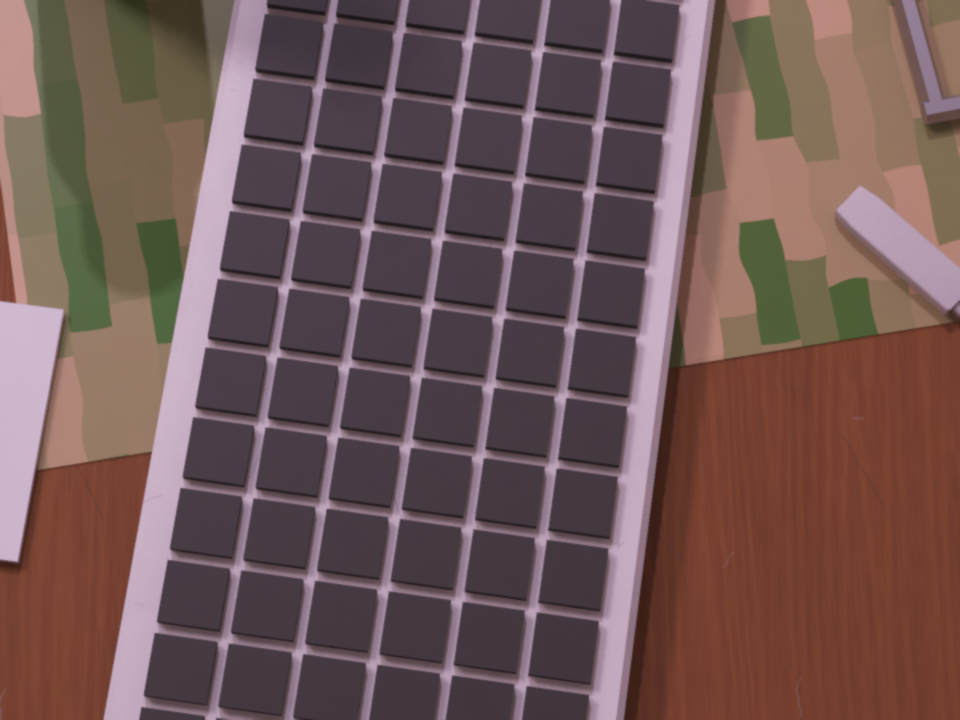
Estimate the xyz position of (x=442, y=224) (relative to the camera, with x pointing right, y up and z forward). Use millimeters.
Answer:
(-10, 36, 701)

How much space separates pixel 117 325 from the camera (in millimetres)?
707

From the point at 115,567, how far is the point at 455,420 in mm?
97

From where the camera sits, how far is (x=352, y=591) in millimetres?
670

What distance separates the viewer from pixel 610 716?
0.665m

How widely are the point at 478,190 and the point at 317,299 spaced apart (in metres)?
0.052

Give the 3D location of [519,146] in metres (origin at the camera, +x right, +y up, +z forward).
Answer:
(0.011, 0.057, 0.707)

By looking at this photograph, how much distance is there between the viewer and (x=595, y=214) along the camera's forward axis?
0.699m

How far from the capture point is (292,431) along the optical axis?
68.2 cm

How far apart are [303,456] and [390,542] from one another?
0.032 metres

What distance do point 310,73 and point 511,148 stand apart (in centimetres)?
5.8

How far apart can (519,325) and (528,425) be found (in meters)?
0.027

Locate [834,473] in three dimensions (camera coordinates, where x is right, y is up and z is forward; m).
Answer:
(0.094, -0.030, 0.698)

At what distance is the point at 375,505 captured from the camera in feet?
2.227

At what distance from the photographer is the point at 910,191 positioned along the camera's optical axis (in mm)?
720

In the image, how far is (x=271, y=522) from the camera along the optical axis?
675mm

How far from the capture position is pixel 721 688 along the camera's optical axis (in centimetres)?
68.2

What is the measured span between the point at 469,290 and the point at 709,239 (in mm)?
70
